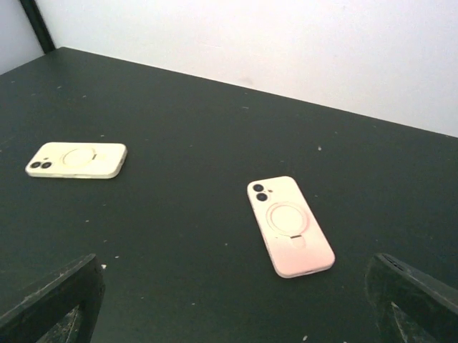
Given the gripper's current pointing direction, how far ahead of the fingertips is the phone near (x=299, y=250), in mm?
198mm more.
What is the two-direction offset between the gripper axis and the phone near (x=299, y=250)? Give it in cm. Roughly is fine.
The alignment correction needed for the phone near (x=299, y=250) in the tool frame is 8cm right and 17cm down.
